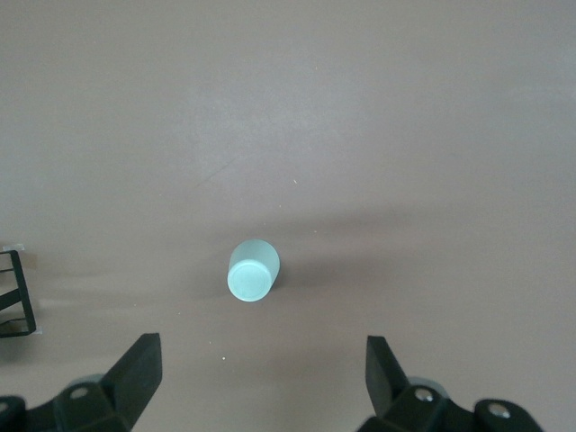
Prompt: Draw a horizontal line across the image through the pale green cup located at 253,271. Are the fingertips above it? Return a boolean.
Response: False

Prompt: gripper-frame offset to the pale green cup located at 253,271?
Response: Left by 1.3 in, then down by 1.5 in, then forward by 10.7 in

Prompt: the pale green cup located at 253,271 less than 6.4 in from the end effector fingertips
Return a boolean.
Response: False

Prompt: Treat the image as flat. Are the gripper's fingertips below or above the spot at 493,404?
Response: Above

